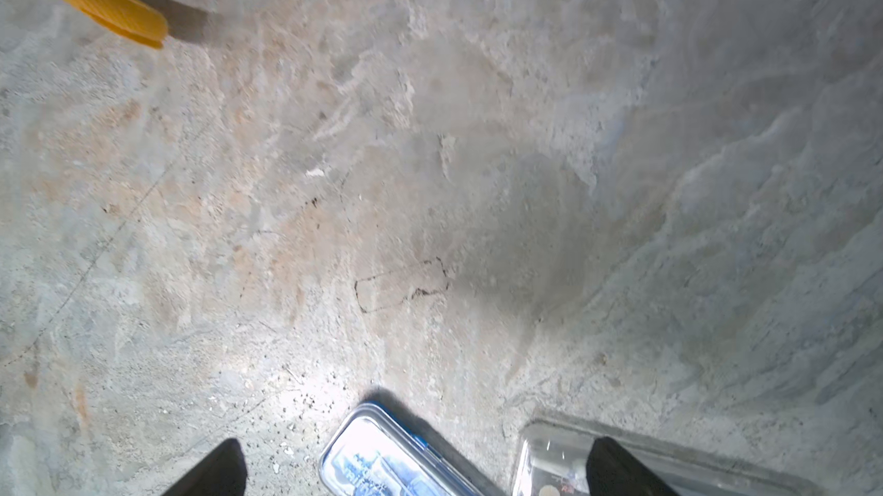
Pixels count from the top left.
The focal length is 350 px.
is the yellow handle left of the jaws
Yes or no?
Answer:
Yes.
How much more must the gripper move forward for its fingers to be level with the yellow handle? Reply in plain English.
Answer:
169mm.
